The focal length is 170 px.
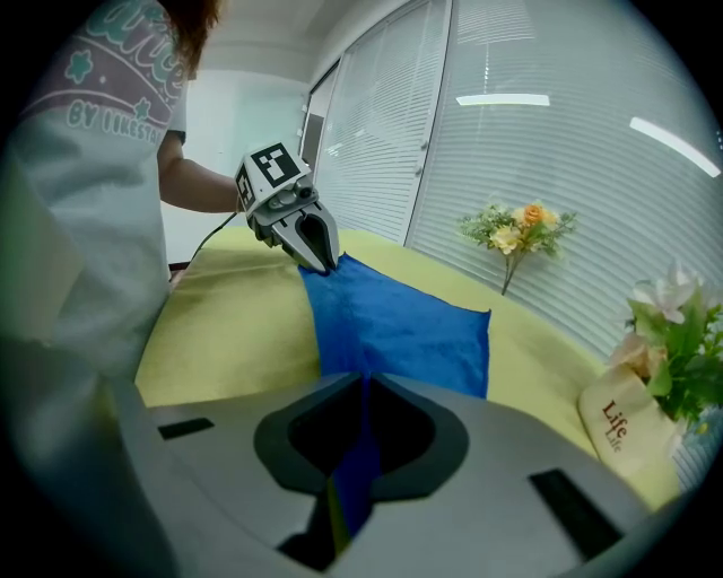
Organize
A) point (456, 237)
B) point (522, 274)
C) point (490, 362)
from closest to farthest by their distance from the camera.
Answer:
point (490, 362) < point (522, 274) < point (456, 237)

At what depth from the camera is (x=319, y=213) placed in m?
0.24

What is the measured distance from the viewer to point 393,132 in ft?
1.90

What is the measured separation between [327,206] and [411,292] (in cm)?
115.5

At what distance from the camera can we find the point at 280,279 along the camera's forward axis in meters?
0.22

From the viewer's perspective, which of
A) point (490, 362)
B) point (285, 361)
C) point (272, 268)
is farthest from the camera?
point (272, 268)

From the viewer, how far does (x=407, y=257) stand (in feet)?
1.52

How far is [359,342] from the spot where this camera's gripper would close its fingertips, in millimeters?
34

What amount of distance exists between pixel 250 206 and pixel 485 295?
0.46 metres

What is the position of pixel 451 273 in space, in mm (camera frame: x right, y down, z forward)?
(228, -34, 417)

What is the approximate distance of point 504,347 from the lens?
0.18m

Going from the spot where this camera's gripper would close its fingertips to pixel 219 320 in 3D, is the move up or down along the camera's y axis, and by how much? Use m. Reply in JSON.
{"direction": "up", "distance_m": 0.021}

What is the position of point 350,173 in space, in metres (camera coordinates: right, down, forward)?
(-0.079, -0.655, 0.874)

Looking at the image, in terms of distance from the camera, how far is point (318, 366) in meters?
0.12

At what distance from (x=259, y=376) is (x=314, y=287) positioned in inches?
4.91

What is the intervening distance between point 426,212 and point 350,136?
783mm

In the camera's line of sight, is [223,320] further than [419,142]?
No

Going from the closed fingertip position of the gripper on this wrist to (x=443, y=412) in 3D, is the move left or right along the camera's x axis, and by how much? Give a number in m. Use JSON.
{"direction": "right", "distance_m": 0.039}

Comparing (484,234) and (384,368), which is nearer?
(384,368)

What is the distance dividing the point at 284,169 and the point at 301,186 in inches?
1.26

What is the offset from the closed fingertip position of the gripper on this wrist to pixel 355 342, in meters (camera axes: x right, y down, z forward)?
(-0.001, -0.006, 0.031)

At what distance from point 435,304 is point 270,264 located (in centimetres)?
26.1

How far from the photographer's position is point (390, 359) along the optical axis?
13.5 cm

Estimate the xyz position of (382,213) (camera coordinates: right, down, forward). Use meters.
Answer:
(0.078, -0.320, 0.710)

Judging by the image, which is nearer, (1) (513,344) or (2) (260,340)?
(2) (260,340)

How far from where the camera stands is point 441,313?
0.657ft

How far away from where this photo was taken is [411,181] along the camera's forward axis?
55.3cm
